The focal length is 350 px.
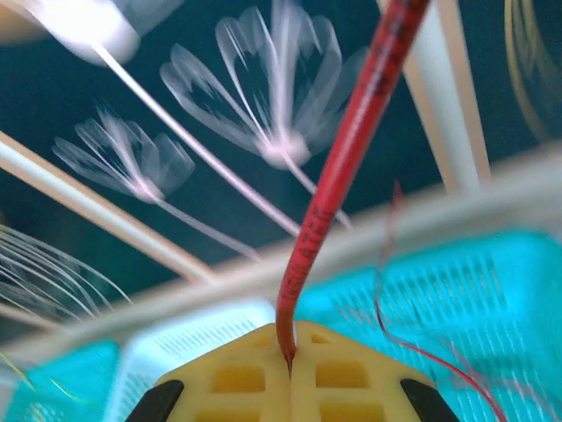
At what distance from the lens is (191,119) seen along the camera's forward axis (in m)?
0.285

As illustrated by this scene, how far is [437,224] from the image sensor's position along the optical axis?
0.386m

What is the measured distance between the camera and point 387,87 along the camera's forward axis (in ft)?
0.146

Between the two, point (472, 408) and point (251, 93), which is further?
point (472, 408)

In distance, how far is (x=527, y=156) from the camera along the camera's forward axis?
32.3 cm

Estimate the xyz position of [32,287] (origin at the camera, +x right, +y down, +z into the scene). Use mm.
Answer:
(-366, 108, 507)

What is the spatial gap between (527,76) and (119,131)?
32.7 cm

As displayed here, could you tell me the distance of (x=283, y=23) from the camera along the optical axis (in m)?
0.228

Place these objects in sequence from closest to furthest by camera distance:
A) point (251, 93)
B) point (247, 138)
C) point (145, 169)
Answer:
point (251, 93)
point (247, 138)
point (145, 169)

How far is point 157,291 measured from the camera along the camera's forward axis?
20.54 inches

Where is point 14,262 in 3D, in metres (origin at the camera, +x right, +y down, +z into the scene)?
(-0.351, 0.063, 0.452)

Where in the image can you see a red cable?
[351, 149]

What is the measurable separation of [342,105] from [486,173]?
0.563 ft

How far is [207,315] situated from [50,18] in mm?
345

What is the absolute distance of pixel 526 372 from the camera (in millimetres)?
325

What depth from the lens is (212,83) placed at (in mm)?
261

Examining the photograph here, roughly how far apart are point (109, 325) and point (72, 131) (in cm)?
42.0

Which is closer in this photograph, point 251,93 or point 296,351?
point 296,351
